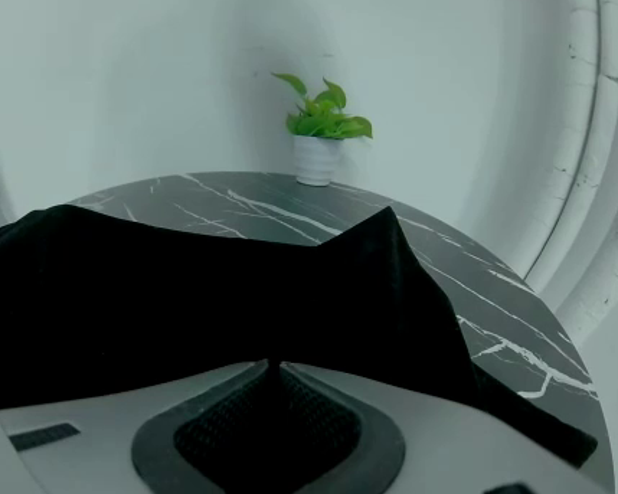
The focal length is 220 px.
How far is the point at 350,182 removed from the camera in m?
0.564

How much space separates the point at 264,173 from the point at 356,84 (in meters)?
0.304

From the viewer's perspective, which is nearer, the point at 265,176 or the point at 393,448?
the point at 393,448

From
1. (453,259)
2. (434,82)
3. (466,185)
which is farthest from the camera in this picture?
(466,185)

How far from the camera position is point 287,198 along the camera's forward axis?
1.202 ft

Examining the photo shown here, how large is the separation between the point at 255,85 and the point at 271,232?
1.276 feet

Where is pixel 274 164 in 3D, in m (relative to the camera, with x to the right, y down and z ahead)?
(-0.082, -0.204, 0.517)

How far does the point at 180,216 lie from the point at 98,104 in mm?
470

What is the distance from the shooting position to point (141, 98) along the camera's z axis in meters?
0.367

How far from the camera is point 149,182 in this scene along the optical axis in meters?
0.397

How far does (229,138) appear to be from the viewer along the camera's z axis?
466 mm

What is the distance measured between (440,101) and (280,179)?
465 millimetres

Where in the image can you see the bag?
[175,298]

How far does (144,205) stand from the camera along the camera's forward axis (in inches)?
11.15

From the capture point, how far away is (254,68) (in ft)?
1.301

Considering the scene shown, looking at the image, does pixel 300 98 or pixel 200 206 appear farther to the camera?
pixel 300 98

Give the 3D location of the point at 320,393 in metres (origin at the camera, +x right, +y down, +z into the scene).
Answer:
(0.006, 0.057, 0.075)

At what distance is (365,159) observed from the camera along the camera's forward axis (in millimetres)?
538
